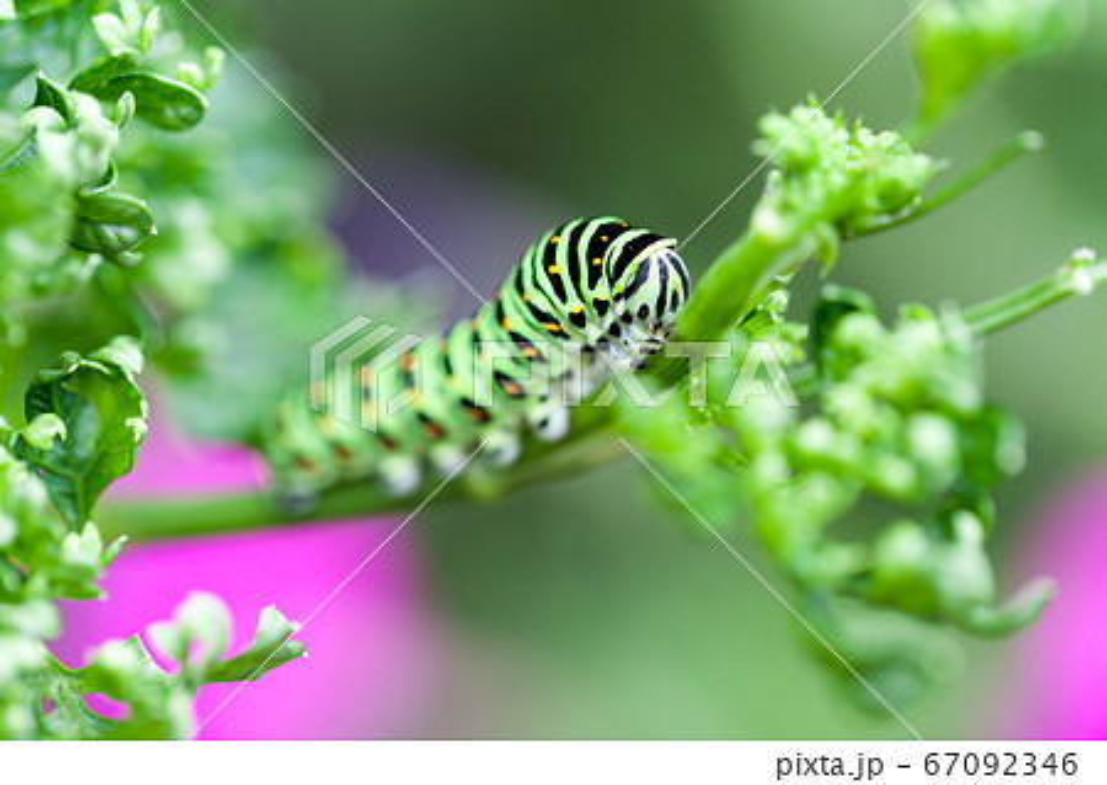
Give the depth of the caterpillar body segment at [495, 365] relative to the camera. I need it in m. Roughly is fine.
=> 0.14 meters.
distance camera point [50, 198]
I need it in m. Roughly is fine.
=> 0.10 meters.
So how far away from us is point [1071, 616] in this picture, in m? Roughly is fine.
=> 0.20 meters.
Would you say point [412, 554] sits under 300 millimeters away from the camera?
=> Yes.
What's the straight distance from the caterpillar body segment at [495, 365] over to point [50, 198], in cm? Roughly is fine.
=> 5 centimeters.
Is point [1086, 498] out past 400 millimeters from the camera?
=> No.
